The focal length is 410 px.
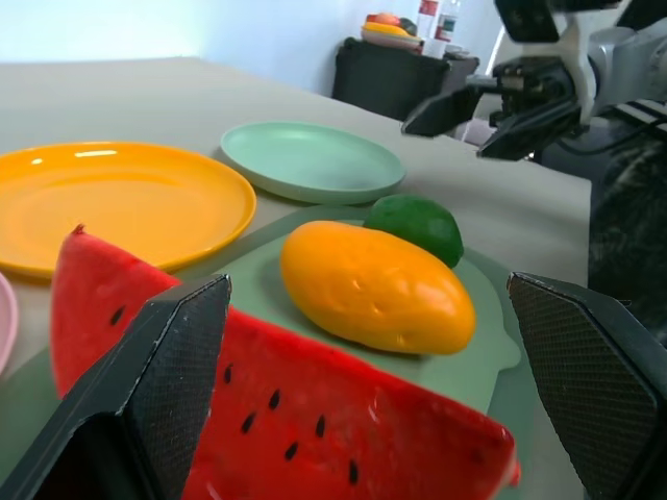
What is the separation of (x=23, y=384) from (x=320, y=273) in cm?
13.9

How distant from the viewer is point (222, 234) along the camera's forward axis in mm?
289

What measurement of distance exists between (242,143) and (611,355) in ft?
1.423

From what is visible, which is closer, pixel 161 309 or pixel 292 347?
pixel 161 309

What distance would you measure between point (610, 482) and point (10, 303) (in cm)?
23.4

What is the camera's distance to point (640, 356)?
0.205 ft

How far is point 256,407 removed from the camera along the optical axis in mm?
118

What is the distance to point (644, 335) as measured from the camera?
0.221 feet

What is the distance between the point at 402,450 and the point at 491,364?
0.150 metres

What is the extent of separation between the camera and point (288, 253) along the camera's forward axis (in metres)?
0.231

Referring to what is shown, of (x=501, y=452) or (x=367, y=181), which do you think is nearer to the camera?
(x=501, y=452)

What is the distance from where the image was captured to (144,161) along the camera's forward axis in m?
0.365

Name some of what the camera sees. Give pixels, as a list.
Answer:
- dark cabinet (391, 78)

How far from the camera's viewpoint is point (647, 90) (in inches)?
12.82

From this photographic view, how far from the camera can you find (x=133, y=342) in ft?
0.216

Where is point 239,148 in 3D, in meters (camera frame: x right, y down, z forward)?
(-0.101, -0.111, 0.438)

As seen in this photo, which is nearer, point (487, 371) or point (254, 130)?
point (487, 371)

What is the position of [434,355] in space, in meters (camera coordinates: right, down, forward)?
(0.056, 0.058, 0.230)
